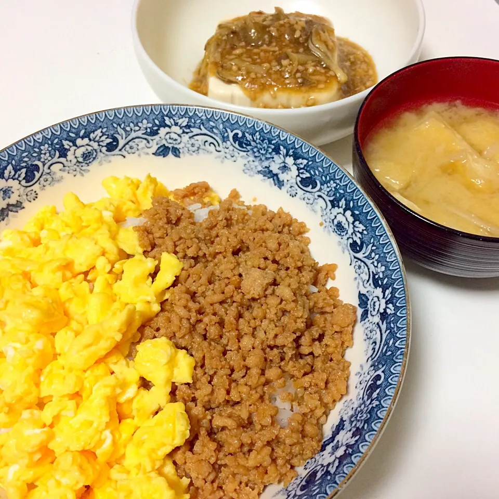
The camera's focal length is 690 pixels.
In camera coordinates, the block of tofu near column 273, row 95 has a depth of 0.387 meters.
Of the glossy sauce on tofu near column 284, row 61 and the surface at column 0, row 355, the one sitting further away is the glossy sauce on tofu near column 284, row 61.
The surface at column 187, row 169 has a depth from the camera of 0.378 meters.
